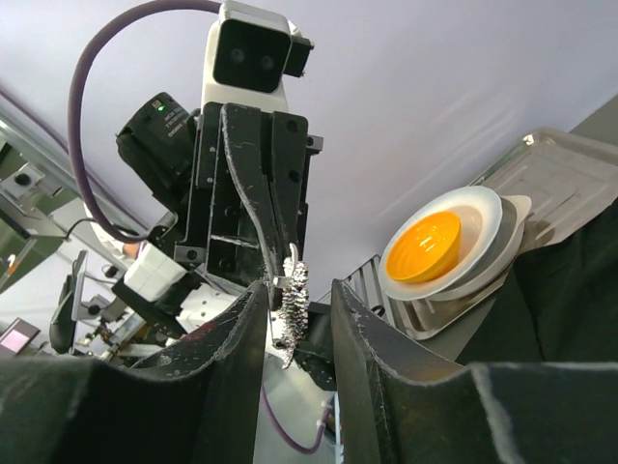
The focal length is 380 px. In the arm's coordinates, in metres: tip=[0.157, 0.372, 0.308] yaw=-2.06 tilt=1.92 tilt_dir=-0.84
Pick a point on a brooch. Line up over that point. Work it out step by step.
Brooch: pixel (295, 301)
Spot straight below the gripper: below the picture
Offset right in the picture ~ -0.009 m
Offset up in the picture ~ 0.006 m
Picture right, in the arm's axes = (cos(yaw), sin(yaw)) = (cos(-2.06), sin(-2.06)) = (-0.470, -0.883)
Picture up, in the arm's axes = (-sin(yaw), cos(yaw)) = (0.883, -0.470)
Move = offset right * picture right + offset up * picture up = -0.009 * (-0.470, -0.883) + 0.006 * (0.883, -0.470) = (0.010, 0.005) m
New position = tip + move = (0.157, 0.372) + (0.010, 0.005) = (0.167, 0.377) m
Distance to move = sqrt(0.010**2 + 0.005**2) = 0.011 m
Already lined up (within 0.02 m)? 0.011 < 0.02, so yes
